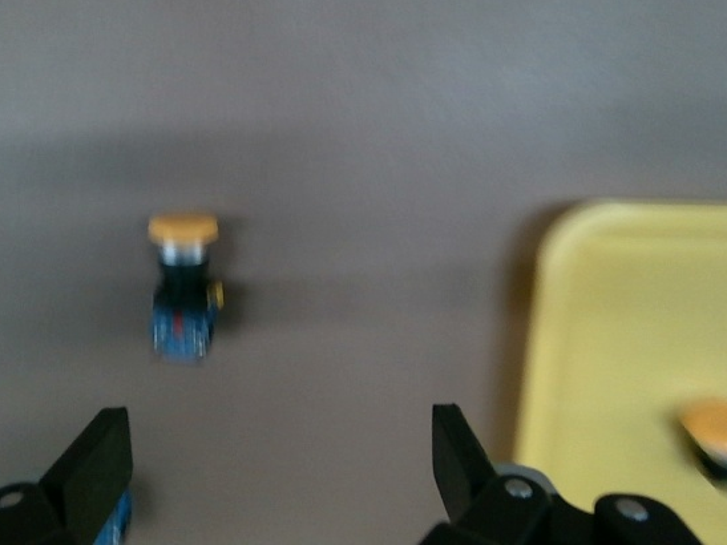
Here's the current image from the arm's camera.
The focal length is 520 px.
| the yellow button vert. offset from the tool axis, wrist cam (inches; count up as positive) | -3 |
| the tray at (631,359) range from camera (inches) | 12 |
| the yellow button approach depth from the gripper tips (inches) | 5 |
